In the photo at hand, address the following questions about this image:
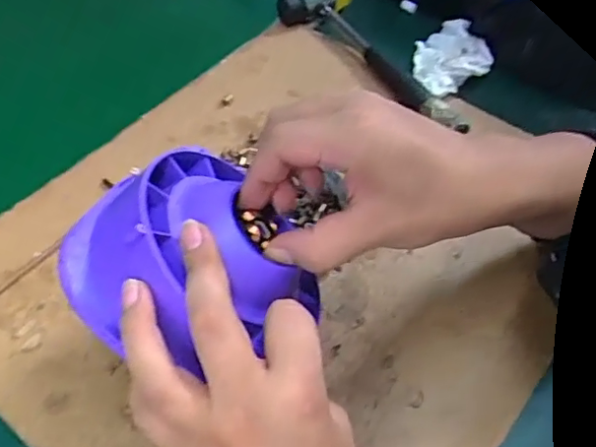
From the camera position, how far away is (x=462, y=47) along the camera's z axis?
0.575 metres

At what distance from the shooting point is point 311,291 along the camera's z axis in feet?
1.158

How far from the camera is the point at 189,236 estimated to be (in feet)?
0.924

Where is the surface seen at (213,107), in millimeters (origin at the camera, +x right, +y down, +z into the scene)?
(-78, -107, 546)

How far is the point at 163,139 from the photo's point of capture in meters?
0.523

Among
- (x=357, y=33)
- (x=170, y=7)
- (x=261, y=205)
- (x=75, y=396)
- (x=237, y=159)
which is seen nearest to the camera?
(x=261, y=205)

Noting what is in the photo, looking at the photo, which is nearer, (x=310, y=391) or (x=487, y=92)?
(x=310, y=391)

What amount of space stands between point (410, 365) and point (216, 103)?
0.970ft

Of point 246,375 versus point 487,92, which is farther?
point 487,92

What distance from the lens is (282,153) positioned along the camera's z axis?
11.41 inches

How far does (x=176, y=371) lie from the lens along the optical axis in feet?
0.848

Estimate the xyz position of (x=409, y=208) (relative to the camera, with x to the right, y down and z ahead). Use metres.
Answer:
(0.055, -0.008, 0.294)

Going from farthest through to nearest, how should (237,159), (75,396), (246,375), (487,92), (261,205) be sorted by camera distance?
(487,92) → (237,159) → (75,396) → (261,205) → (246,375)

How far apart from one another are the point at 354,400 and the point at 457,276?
0.124 m

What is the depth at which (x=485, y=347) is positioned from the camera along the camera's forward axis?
417mm

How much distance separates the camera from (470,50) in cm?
57.6

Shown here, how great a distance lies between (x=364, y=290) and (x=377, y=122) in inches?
7.04

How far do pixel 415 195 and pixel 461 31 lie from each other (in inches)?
13.91

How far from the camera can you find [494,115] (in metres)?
0.543

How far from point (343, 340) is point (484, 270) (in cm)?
12.0

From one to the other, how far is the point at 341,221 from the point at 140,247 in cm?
9.8

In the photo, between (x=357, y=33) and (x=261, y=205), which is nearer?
(x=261, y=205)

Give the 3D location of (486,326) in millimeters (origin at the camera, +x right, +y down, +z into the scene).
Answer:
(135, 74, 425)
